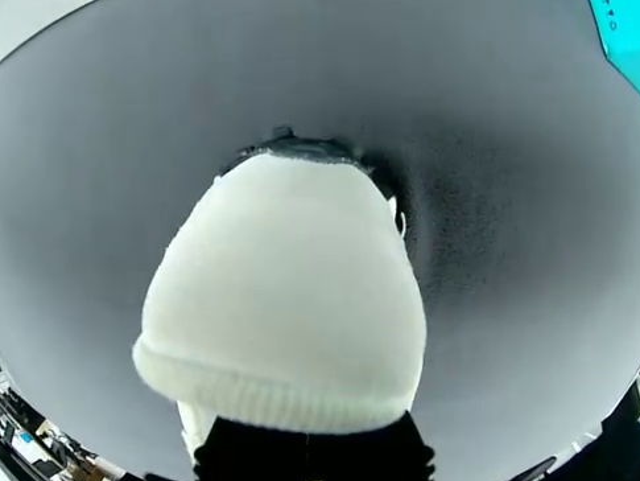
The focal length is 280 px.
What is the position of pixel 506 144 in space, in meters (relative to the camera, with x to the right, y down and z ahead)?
(0.109, -0.053, 0.128)

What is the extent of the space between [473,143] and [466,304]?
0.325ft

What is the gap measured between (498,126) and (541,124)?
0.133ft

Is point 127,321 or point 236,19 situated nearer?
point 236,19

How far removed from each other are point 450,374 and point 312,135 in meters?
0.192

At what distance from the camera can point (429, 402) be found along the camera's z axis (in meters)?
0.186

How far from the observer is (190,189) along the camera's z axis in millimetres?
136

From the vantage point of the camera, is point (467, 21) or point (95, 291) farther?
point (95, 291)

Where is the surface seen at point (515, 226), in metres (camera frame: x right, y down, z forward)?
(0.123, -0.006, 0.143)

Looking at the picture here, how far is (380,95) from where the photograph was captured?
12.2 centimetres

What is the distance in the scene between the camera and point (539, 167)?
0.432 feet

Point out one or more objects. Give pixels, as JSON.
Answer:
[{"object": "white shoe", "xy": [284, 316]}, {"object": "teal box", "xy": [639, 12]}]

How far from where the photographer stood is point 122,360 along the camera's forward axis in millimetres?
178

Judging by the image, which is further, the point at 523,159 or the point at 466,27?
the point at 523,159

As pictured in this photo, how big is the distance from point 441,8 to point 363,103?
81mm

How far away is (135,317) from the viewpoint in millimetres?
163

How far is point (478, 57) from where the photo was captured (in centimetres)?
11.3

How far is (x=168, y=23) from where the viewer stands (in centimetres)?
10.5
